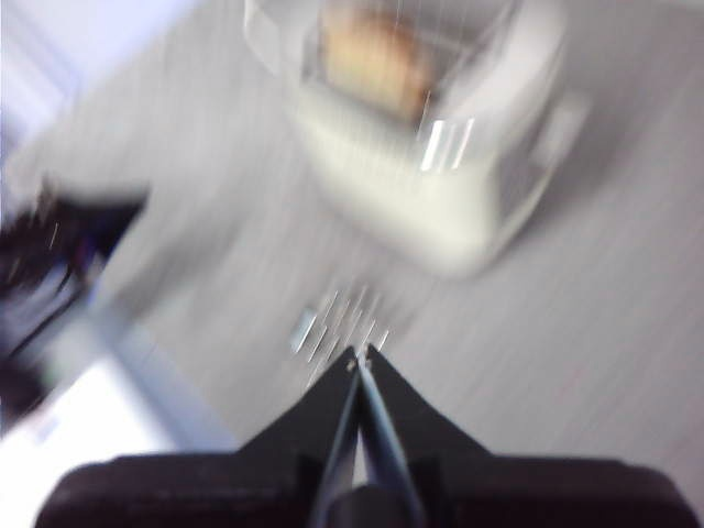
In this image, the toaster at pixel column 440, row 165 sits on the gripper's right.
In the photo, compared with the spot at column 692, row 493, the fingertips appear higher.
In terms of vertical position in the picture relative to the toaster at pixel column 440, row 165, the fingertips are further down.
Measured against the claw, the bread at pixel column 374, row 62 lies right.
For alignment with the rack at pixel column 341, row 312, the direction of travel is left.
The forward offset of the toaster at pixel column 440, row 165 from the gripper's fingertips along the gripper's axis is 29.4 centimetres.
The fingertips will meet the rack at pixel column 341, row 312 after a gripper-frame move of 2.1 centimetres left, 17.4 centimetres down and 37.6 centimetres forward.
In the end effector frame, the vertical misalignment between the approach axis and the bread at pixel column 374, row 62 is 7.8 centimetres up.
